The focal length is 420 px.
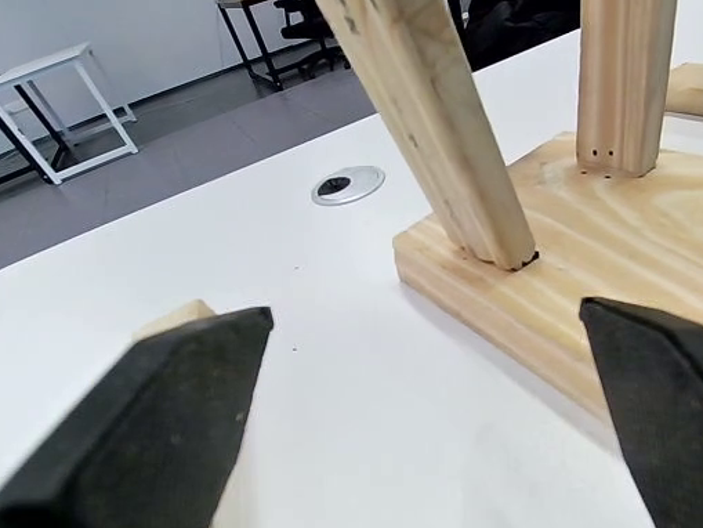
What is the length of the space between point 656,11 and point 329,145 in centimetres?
31.2

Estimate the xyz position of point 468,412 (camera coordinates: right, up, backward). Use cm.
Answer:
(4.9, -6.3, -16.7)

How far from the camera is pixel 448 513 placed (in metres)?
0.14

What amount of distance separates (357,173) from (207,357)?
0.32 meters

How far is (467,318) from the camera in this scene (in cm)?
19.6

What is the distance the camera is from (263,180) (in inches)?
16.53

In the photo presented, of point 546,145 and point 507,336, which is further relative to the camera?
point 546,145

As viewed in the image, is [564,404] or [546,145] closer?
[564,404]

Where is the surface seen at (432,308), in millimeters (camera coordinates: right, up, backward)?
(45, -24, -223)

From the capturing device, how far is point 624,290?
6.04 inches

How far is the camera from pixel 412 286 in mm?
236

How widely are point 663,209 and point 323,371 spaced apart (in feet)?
0.59

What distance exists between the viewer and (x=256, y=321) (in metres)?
0.09

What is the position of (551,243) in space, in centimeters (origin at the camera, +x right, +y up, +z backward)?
(9.3, 1.0, -18.7)

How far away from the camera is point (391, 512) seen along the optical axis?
5.75 inches

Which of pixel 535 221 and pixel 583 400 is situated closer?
pixel 583 400

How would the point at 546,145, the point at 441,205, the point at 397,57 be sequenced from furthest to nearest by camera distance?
1. the point at 546,145
2. the point at 441,205
3. the point at 397,57

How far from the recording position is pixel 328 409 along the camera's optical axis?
191 millimetres

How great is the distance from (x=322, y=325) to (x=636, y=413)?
183mm

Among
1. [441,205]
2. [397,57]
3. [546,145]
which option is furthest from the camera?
[546,145]

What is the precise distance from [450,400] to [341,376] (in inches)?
2.22

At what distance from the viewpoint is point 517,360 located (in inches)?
6.89

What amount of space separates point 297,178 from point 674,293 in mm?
320
